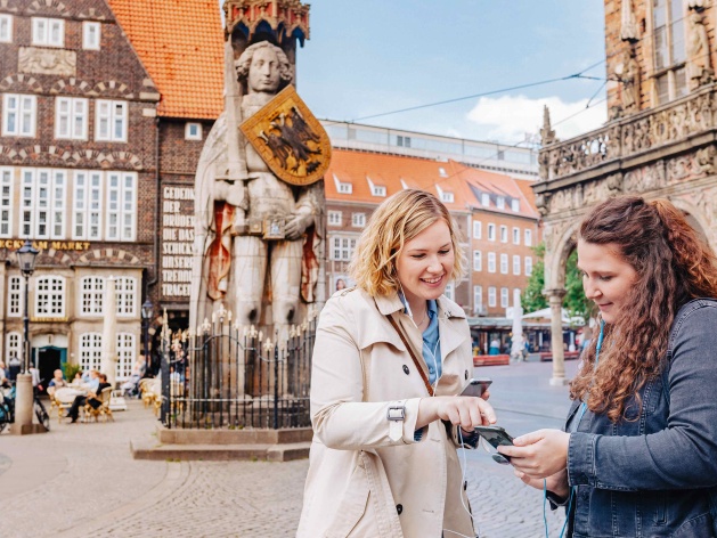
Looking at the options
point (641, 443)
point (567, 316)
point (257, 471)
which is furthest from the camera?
point (567, 316)

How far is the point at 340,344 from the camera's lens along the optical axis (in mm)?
2257

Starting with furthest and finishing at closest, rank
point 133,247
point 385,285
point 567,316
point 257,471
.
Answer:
point 567,316, point 133,247, point 257,471, point 385,285

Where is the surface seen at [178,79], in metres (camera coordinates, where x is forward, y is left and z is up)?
(35.05, 7.44, 7.86)

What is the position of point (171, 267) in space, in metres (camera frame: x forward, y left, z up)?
(33.01, 7.26, 0.07)

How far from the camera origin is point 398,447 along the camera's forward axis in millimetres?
2283

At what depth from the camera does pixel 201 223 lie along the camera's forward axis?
11337 mm

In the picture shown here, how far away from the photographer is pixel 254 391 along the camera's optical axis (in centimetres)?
1141

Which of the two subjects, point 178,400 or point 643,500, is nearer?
point 643,500

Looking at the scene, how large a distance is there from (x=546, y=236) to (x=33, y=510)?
1856cm

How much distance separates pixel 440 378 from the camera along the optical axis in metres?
2.41

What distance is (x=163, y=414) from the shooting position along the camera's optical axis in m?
11.8

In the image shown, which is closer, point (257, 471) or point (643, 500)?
point (643, 500)

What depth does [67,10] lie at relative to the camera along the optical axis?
3309cm

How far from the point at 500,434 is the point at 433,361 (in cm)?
55

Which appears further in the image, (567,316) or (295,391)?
(567,316)

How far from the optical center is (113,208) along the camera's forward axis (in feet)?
108

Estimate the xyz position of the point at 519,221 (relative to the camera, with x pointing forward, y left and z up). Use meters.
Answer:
(68.81, -13.40, 3.94)

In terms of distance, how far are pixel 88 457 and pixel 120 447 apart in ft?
3.84

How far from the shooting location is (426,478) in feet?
7.48

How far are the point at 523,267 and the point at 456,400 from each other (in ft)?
225

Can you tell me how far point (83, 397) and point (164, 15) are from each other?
23709 mm

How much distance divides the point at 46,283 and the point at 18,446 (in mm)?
19632
